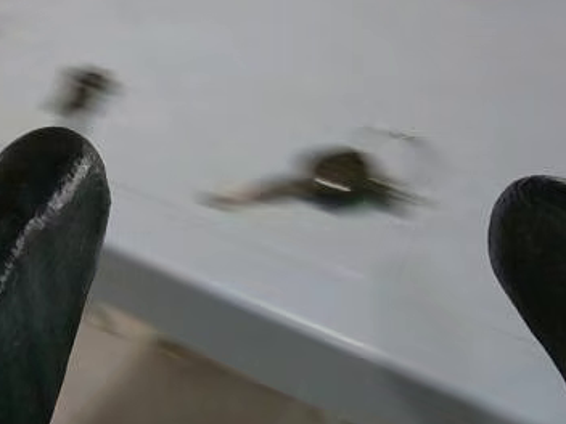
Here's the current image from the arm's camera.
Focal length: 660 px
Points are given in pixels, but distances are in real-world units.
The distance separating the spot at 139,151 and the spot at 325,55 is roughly 0.15 meters.
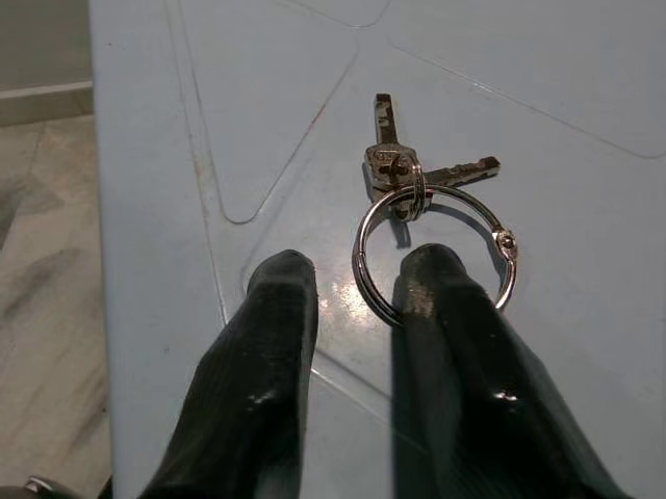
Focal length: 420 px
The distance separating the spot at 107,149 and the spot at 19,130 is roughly 1.18 meters.
